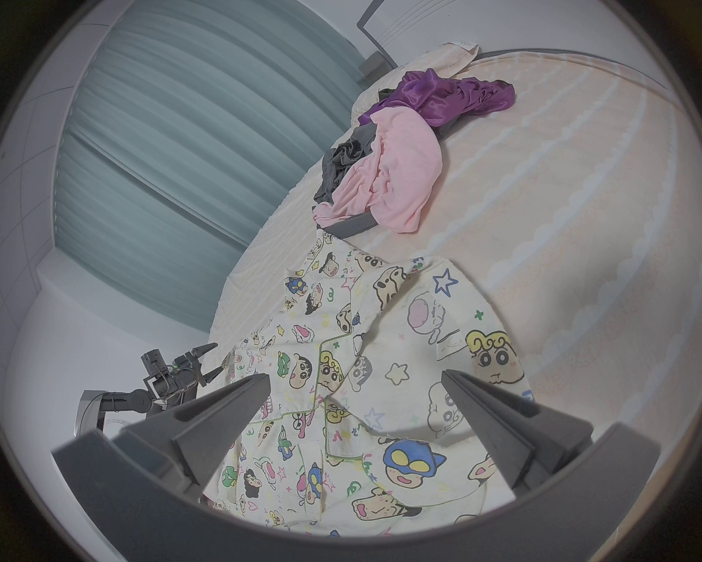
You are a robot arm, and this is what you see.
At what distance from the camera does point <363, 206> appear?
About 30.9 cm.
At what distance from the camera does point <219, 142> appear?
About 98.7 cm.
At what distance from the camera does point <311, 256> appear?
About 40.9 cm.
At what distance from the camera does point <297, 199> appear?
About 81.2 cm.
